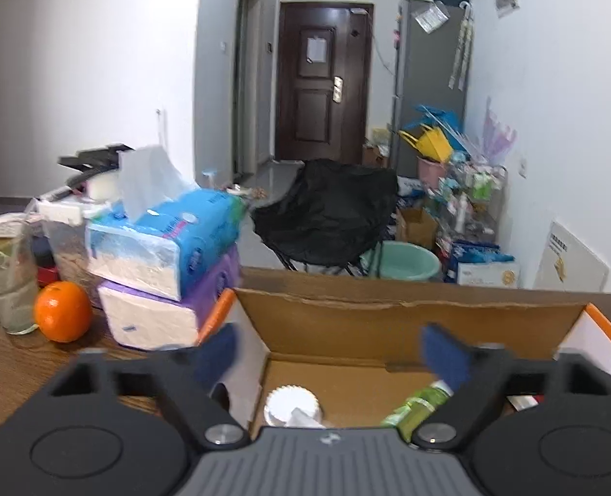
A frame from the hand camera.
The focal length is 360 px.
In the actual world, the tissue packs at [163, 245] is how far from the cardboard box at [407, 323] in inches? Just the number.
8.0
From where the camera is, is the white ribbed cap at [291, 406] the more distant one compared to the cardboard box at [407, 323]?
no
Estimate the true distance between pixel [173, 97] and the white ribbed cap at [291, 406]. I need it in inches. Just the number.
102.8
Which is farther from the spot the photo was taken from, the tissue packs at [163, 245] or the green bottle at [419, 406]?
tissue packs
